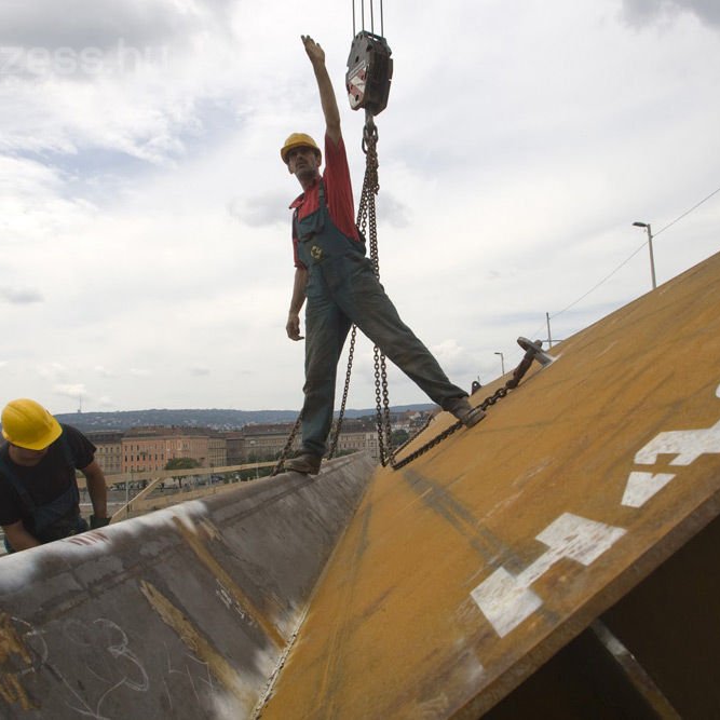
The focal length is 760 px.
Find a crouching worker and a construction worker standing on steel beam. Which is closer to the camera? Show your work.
Crouching worker: pixel (40, 479), depth ≈ 328.6 cm
Construction worker standing on steel beam: pixel (341, 285), depth ≈ 369.6 cm
Comparison: 328.6 < 369.6
Closer to the camera: crouching worker
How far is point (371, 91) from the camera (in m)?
4.988
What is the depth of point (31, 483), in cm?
326.2
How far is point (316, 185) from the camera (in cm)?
379.3
